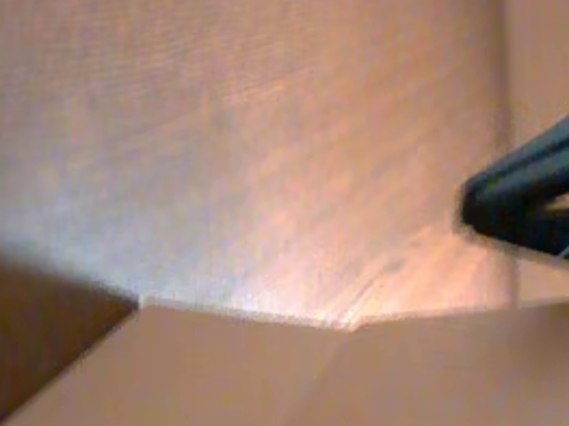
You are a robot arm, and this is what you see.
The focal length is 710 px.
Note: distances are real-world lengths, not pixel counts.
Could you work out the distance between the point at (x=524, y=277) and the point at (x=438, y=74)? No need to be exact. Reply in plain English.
Best guess: 46 centimeters.
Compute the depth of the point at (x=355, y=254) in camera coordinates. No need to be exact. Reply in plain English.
50 centimeters or so.
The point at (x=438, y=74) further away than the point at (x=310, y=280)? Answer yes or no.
yes
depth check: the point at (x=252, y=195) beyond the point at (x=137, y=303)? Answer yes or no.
yes
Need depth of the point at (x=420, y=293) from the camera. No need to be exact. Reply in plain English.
I'd say 62 centimeters.
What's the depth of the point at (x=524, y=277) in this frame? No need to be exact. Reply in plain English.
100 centimeters or so.
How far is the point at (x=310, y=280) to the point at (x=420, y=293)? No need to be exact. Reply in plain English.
Looks like 21 centimeters.
